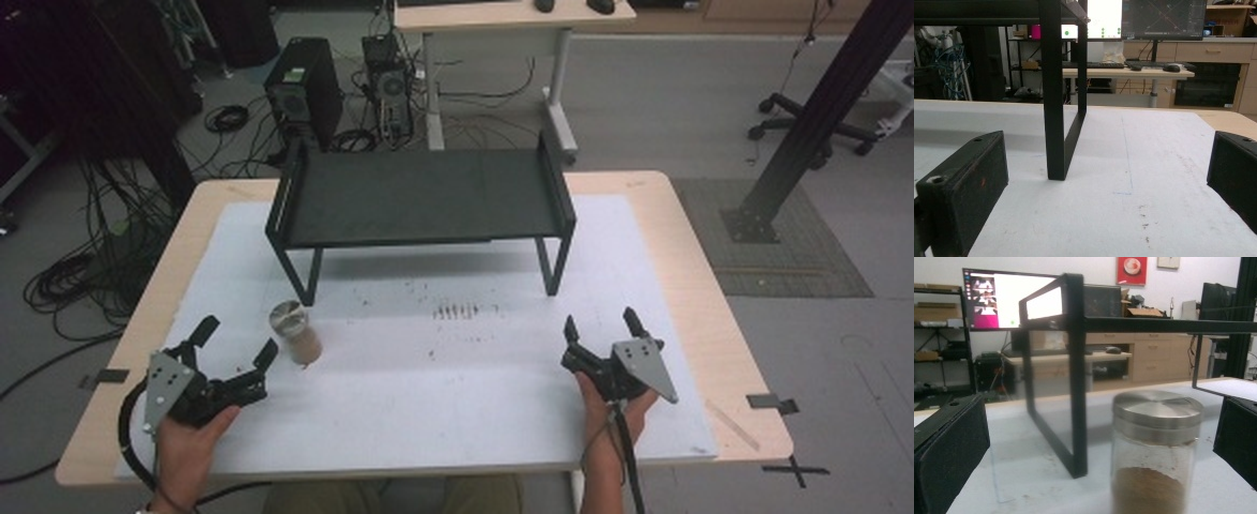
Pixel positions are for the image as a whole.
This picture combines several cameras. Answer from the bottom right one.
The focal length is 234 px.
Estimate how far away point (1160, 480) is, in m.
0.122
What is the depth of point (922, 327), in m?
2.471
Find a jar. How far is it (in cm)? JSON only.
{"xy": [1155, 452], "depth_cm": 11.7}
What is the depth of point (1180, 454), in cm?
11.8
